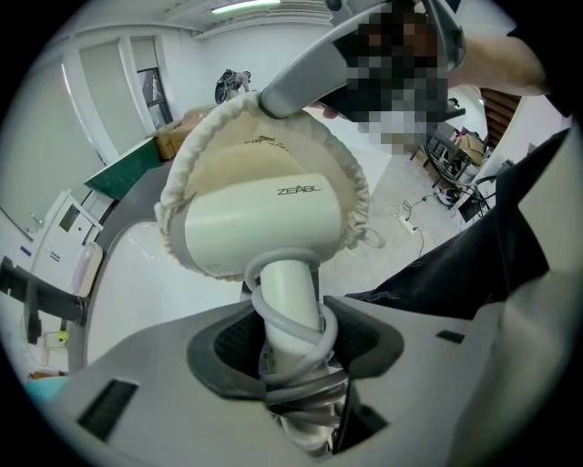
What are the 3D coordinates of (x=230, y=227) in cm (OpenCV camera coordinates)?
(-4.3, -0.3, 9.1)

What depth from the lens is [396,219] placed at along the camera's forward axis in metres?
1.183

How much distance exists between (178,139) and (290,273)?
268.9 centimetres

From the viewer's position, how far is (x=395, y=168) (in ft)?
5.318

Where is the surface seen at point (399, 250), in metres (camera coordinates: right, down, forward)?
(0.952, 0.158, 1.023)

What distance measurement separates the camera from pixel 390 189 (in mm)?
1402

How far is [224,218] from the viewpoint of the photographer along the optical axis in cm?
9.1

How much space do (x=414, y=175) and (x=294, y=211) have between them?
2.570m

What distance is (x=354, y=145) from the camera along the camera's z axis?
2.914 ft

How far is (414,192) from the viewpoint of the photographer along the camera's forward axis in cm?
141.0

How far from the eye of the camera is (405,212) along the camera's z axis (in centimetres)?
123.5

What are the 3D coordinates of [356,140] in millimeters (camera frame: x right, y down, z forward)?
(511, -725, 898)

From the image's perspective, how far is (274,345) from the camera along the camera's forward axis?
0.265ft

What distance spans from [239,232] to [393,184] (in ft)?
6.493

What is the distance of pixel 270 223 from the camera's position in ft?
0.296

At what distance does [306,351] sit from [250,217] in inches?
3.95
